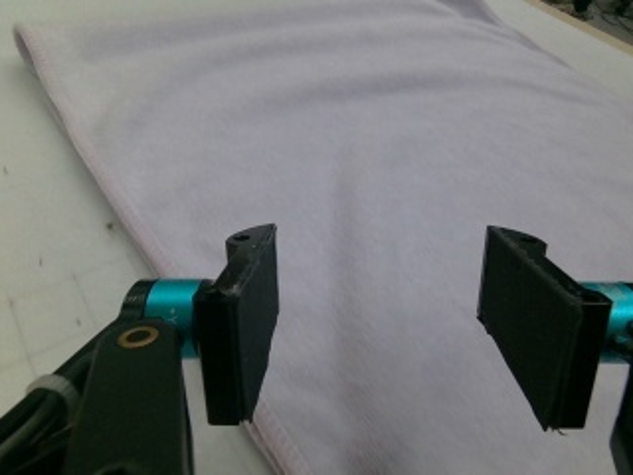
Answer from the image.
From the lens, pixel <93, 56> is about 26.3 cm away.
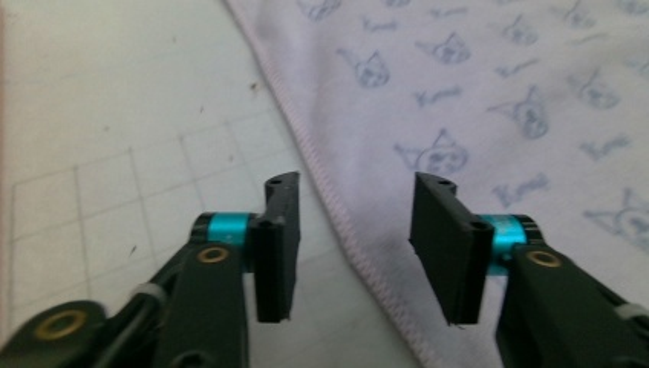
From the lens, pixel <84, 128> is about 13.8 cm away.
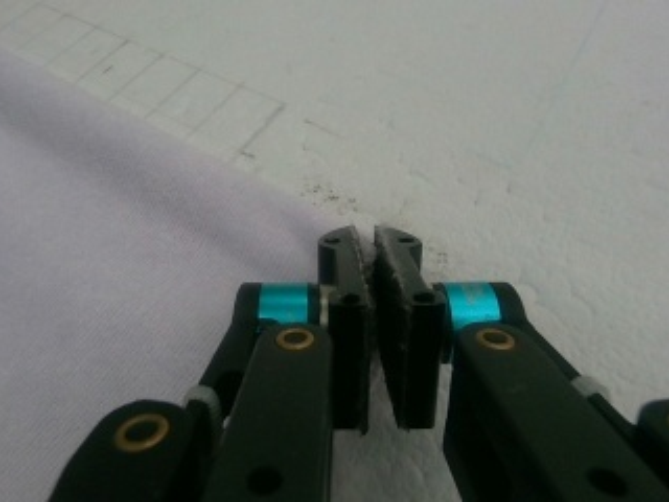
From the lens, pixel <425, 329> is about 7.5 cm away.
